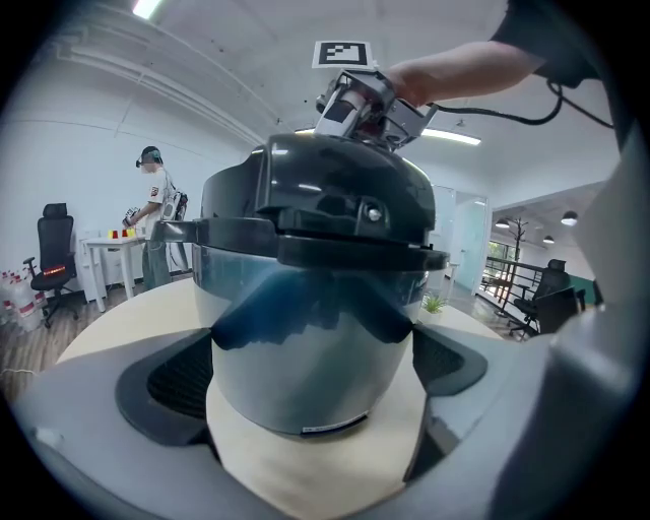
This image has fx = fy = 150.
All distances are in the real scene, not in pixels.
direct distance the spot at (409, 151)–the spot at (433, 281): 3.27 metres
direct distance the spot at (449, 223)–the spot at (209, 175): 5.29 metres
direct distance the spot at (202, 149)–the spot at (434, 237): 5.21 metres
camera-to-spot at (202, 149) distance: 2.05 metres
